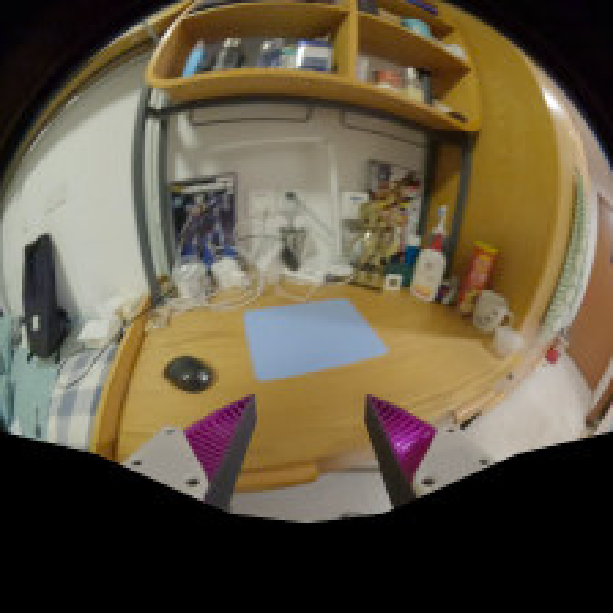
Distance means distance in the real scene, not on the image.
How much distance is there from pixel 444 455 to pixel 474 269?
2.037ft

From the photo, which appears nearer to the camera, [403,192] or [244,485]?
[244,485]

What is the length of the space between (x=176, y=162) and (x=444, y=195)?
2.872 ft

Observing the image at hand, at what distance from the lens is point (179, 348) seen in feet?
1.45

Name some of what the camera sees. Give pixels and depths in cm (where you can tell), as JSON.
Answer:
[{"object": "wooden table", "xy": [411, 343], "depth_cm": 49.1}, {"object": "wooden wall shelf", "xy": [307, 88]}, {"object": "light blue rectangular mat", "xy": [310, 335], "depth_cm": 50.1}]

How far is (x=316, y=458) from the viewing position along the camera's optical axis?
284mm

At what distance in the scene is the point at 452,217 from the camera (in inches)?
25.46

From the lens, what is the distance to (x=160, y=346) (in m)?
0.44

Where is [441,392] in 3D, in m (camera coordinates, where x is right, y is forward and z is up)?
(0.252, 0.375, -0.163)

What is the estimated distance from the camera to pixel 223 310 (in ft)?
1.84

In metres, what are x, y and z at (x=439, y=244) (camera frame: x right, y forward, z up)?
(0.353, 0.556, 0.162)

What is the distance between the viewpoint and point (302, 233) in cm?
67.7

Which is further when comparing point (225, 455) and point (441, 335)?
point (441, 335)

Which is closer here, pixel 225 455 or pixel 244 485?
pixel 225 455

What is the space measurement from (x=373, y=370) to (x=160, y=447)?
1.313 feet

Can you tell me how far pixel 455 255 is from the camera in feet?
2.21

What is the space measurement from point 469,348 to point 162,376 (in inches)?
26.35

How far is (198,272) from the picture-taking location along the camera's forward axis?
559 mm
